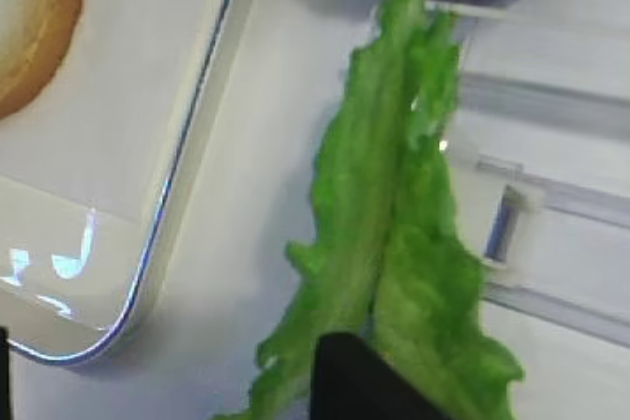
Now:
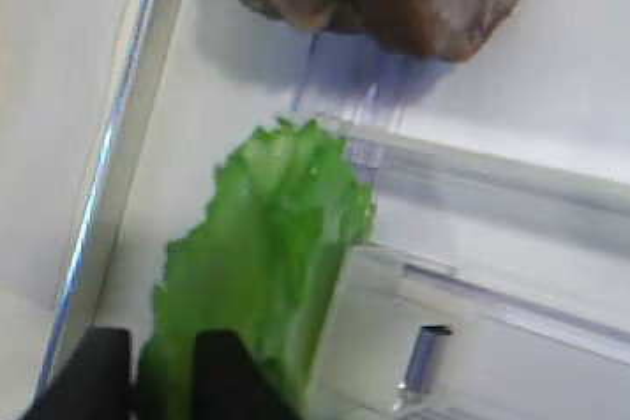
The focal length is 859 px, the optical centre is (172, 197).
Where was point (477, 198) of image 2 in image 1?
[540, 106]
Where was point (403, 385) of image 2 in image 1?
[487, 235]
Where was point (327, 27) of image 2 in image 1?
out of view
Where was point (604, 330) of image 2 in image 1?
out of view
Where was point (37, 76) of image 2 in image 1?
[131, 15]
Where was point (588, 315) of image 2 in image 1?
out of view
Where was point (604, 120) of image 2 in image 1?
out of view
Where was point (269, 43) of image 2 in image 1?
out of view
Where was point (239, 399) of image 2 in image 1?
on the gripper
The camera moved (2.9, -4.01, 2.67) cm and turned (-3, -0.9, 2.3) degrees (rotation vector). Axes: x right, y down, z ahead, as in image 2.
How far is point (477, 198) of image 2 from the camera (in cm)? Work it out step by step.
Same point in image 1: (540, 106)
Lens distortion: small
With the camera's turn undone = (540, 106) rotated by (3, 0.9, -2.3) degrees = (554, 44)
Disparity in y = 44 - 198 = -154 px
Pixels from centre = 44 - 197 = -153 px
Depth = (focal length × move down - pixels from centre × move ahead) / disparity = (859 × (-4.01) - (-153) × 2.67) / (-154) = (-3444.59 - (-408.51)) / (-154) = -3036.08 / (-154) = 19.7 cm
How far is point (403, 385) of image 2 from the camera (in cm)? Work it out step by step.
Same point in image 1: (487, 235)
Lens distortion: small
With the camera's turn undone = (487, 235) rotated by (3, 0.9, -2.3) degrees = (503, 177)
Disparity in y = 177 - 385 = -208 px
Pixels from centre = 177 - 197 = -20 px
Depth = (focal length × move down - pixels from centre × move ahead) / disparity = (859 × (-4.01) - (-20) × 2.67) / (-208) = (-3444.59 - (-53.4)) / (-208) = -3391.19 / (-208) = 16.3 cm
